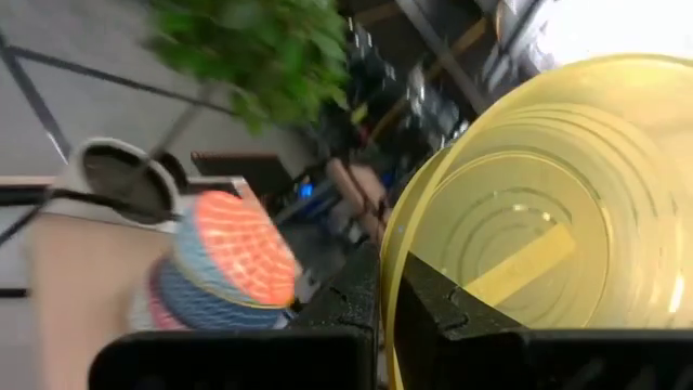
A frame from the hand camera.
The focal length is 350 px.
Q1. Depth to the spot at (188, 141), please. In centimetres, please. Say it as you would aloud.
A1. Two hundred thirty-two centimetres

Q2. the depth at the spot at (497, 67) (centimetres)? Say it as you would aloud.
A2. Three hundred forty-four centimetres

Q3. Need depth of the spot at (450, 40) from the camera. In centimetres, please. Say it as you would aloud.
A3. Three hundred forty centimetres

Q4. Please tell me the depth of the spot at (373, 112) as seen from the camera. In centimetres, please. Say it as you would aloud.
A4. Three hundred sixty centimetres

